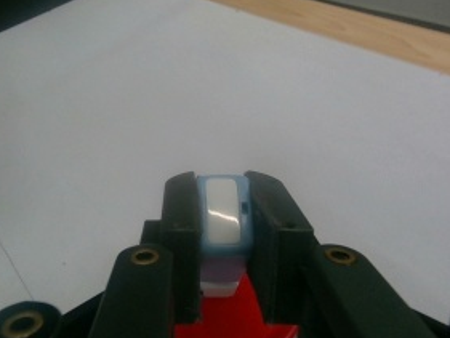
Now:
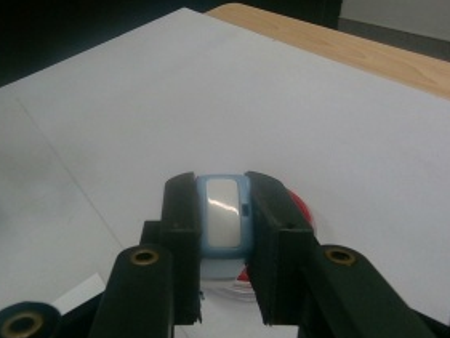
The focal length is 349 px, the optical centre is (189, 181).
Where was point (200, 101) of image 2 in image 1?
[149, 89]
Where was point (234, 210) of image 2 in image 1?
moved
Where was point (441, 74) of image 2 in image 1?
[435, 47]
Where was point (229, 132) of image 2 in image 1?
[187, 128]
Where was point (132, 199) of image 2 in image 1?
[55, 231]
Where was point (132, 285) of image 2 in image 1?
on the gripper
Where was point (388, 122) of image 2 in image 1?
[386, 108]
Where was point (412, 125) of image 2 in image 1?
[416, 112]
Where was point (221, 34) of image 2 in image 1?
[174, 5]
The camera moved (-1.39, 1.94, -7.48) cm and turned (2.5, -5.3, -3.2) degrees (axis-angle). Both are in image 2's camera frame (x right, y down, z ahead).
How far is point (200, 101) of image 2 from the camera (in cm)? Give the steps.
Same point in image 1: (149, 89)
Lens distortion: small
Corrected for the turn = (149, 89) rotated by (-2.5, 5.3, 3.2) degrees = (186, 104)
Parallax in x = 186 - 200 = -14 px
Pixels from centre = 186 - 189 = -3 px
Depth = (focal length * move right - pixels from centre * move ahead) / parallax = (349 * (-1.39) - (-3) * (-7.48)) / (-14) = (-485.11 - 22.44) / (-14) = -507.55 / (-14) = 36.3 cm
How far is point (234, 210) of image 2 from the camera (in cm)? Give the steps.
Same point in image 1: it moved, so can't triangulate
Depth by eye ~ 9.1 cm
